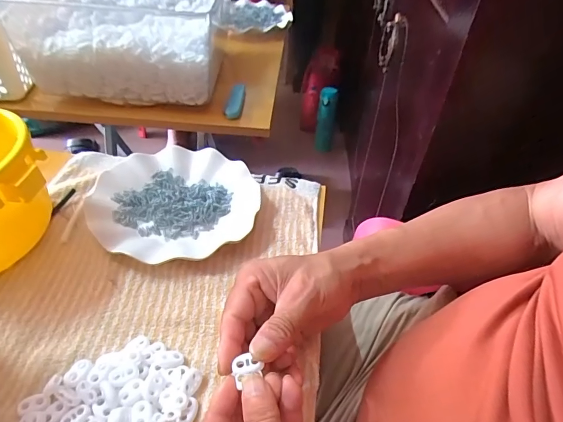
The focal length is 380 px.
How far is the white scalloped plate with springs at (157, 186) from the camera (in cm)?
43.9
